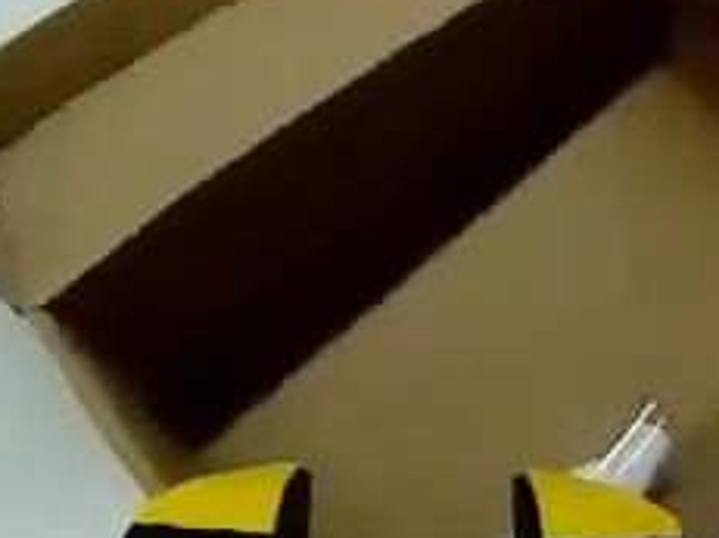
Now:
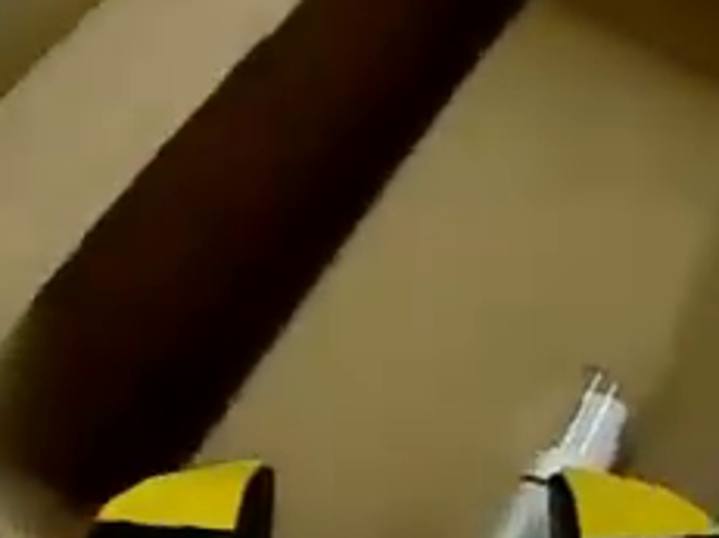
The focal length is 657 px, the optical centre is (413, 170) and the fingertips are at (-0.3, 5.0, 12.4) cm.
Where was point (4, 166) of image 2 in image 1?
[149, 102]
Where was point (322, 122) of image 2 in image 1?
[447, 133]
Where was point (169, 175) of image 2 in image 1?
[287, 151]
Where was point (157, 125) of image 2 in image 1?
[296, 99]
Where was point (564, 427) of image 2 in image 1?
[610, 446]
